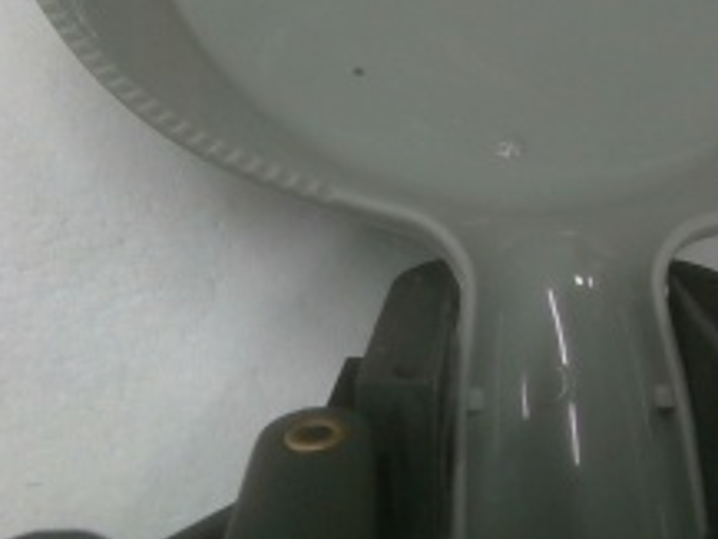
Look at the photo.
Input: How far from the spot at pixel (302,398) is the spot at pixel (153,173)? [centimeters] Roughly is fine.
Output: 5 cm
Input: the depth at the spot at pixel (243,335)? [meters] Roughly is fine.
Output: 0.13 m
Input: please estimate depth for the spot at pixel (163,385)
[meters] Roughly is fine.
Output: 0.13 m
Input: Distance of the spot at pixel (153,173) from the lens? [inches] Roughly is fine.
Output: 5 in
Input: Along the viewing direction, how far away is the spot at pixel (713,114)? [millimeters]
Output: 152 mm
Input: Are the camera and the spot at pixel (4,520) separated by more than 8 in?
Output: No
